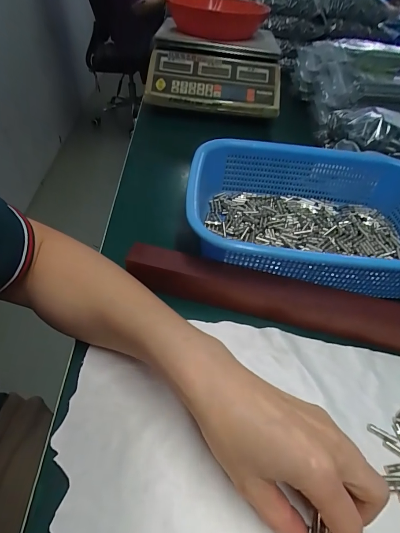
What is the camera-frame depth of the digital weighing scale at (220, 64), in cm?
63.8
